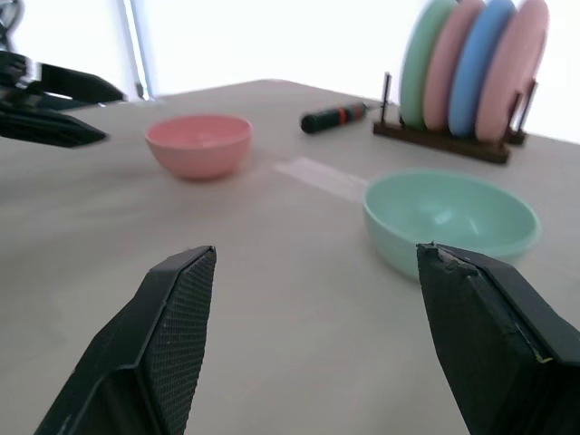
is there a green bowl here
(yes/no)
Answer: Yes.
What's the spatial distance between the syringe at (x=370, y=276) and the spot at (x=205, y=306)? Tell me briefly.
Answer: I don't see any syringe in this image.
